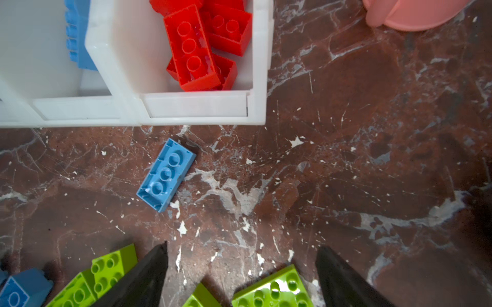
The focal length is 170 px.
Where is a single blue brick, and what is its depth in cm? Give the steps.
Location: (166, 175)
Edges: (149, 204), (182, 146)
Apparent size = √((182 − 149)² + (204 − 146)²) = 67 px
True size ≈ 6.5 cm
Depth = focal length × true size / apparent size = 170 × 6.5 / 67 = 16.5 cm
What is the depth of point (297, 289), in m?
0.15
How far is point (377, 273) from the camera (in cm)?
14.8
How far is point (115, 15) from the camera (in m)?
0.12
